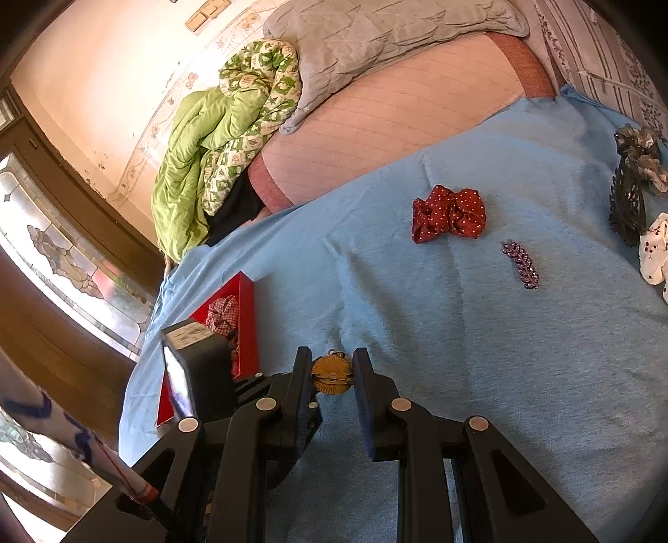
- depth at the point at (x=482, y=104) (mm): 348
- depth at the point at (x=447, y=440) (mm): 63
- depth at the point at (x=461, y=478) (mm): 55
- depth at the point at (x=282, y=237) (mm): 533
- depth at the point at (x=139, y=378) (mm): 548
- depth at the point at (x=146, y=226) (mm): 1112
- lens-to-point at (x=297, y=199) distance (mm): 607
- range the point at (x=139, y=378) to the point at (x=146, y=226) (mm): 942
